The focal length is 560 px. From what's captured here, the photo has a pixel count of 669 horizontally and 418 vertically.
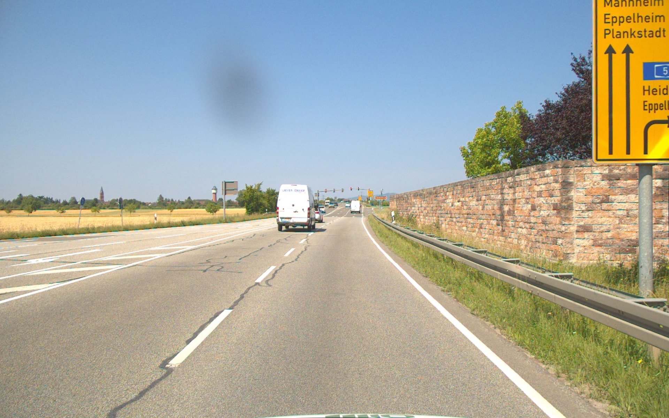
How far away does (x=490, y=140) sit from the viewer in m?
21.5

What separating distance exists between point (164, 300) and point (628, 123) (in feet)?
25.2

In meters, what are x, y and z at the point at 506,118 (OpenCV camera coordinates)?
(6.47, -3.22, 21.90)

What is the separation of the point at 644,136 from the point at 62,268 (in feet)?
40.2

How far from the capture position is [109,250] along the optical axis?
18.1 meters

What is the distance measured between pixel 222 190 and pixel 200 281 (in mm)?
67997

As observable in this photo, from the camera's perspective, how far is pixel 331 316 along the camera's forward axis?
7942mm

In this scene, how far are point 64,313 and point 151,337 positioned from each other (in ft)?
6.89

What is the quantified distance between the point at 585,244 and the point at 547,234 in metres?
1.20

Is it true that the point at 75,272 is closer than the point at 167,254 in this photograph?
Yes

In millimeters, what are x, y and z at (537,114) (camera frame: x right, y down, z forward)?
(6855, -3010, 19543)

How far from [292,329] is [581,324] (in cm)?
339

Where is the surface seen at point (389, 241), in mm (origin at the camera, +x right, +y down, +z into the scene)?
(2108, 1460, 24058)

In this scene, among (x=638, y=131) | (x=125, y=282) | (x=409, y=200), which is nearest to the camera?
(x=638, y=131)

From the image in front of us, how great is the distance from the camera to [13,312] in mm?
7699

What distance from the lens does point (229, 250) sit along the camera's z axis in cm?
1883

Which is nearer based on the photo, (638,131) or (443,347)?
(443,347)

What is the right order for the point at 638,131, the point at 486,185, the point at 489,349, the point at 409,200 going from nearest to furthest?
the point at 489,349
the point at 638,131
the point at 486,185
the point at 409,200

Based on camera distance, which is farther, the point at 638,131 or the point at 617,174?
the point at 617,174

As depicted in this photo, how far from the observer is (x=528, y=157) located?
2042 centimetres

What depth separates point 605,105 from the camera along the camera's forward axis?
863 cm

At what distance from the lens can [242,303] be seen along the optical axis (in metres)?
8.72

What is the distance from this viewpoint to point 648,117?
28.1ft
